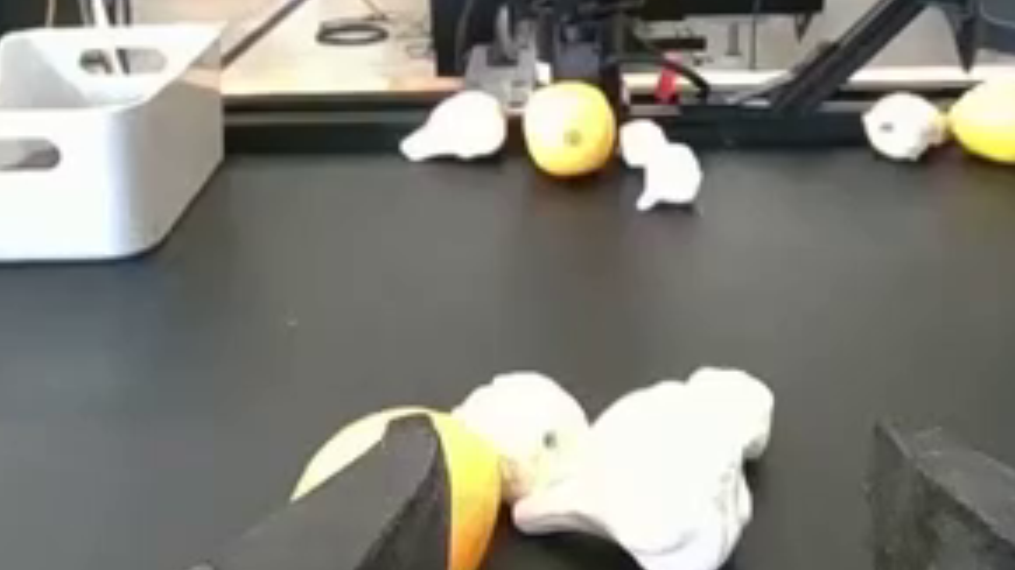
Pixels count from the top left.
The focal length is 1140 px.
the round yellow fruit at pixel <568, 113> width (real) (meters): 0.05
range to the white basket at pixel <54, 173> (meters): 0.58
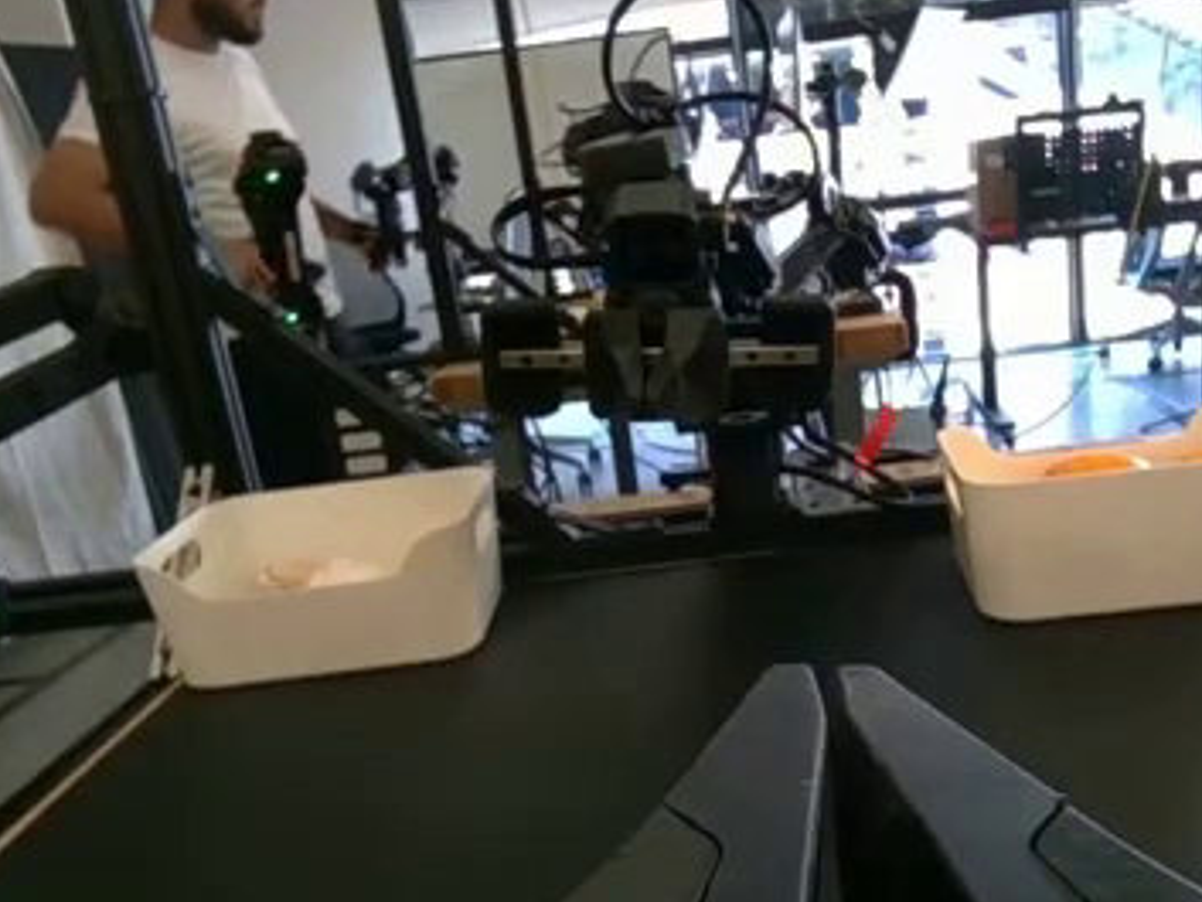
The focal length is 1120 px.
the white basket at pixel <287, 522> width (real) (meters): 0.20
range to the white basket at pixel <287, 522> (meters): 0.73
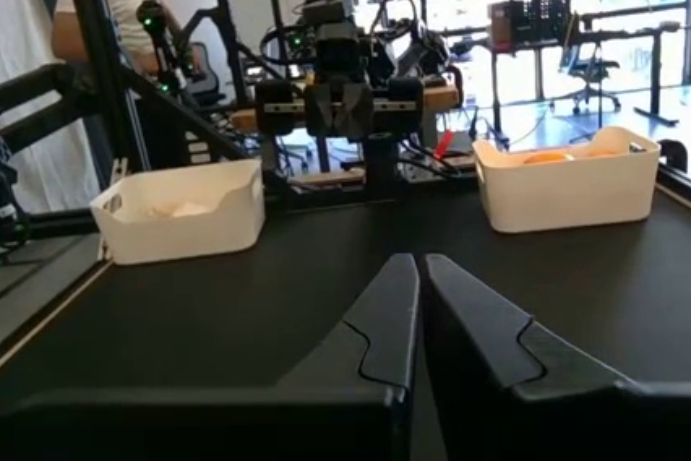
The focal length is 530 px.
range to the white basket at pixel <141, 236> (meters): 0.64
